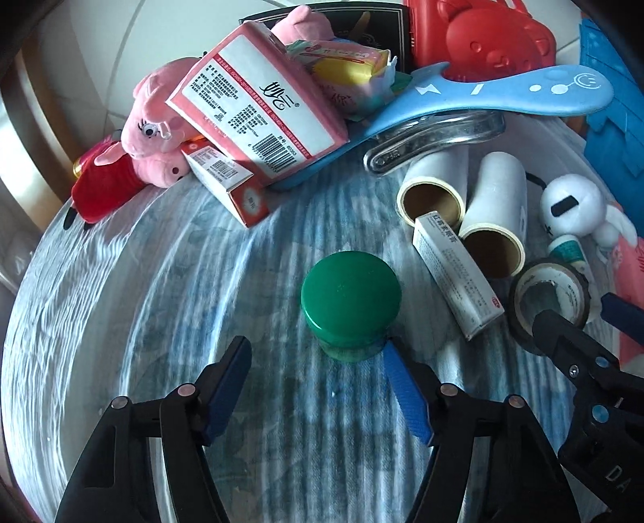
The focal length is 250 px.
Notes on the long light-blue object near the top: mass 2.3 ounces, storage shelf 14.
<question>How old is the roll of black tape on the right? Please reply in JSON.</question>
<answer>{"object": "roll of black tape", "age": null, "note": "can't tell from the photo"}</answer>
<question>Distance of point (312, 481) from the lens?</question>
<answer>Roughly 3.6 inches</answer>
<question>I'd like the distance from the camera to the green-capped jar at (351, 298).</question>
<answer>Roughly 3.6 inches</answer>
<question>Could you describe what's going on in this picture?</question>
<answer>A robot's or hand-held gripper's dark jaws with blue pads are reaching over a round surface covered in shiny, wrinkled plastic. Near the middle stands a small container with a green top, and around the far edge is a clutter of boxes, white rolls, tape and a pink pig toy. Part of a second gripper seems to be visible at the right.</answer>
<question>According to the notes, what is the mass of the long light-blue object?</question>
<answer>The notes give its mass as 2.3 ounces.</answer>
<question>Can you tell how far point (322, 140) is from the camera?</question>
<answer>Roughly 6.2 inches</answer>
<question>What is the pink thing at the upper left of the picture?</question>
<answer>It's a pink pig toy with a red body.</answer>
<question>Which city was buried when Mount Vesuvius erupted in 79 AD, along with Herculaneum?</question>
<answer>Pompeii</answer>
